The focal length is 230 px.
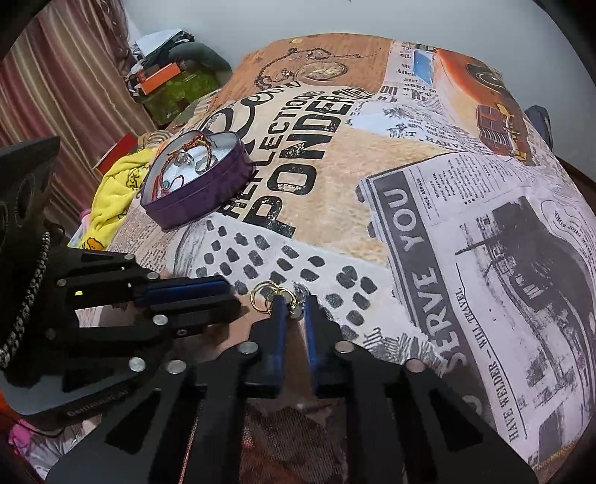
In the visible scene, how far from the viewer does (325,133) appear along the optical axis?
0.175 meters

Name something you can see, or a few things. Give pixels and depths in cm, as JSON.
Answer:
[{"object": "yellow cloth", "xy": [112, 186], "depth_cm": 42.5}, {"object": "bedspread", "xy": [373, 168], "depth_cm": 15.0}]

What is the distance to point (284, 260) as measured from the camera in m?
0.148

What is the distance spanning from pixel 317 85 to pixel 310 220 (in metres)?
0.376

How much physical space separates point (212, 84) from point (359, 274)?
1852 mm

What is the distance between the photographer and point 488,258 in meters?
0.107

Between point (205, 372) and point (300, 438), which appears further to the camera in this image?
point (300, 438)

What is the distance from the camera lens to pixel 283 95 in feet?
0.808

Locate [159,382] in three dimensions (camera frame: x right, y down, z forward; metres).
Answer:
(-0.041, 0.043, 0.055)

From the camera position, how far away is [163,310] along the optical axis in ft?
0.330

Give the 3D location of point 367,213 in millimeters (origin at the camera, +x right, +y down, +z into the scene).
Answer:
(51, -22, 144)

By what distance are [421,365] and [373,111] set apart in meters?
0.215

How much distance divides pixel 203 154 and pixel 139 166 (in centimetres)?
41.2

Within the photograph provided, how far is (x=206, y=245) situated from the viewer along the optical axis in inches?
6.44

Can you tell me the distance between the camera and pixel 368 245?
0.138 meters

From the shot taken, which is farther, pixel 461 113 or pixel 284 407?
pixel 461 113

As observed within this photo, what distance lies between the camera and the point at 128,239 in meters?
0.188

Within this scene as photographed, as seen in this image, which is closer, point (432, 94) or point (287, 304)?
point (287, 304)
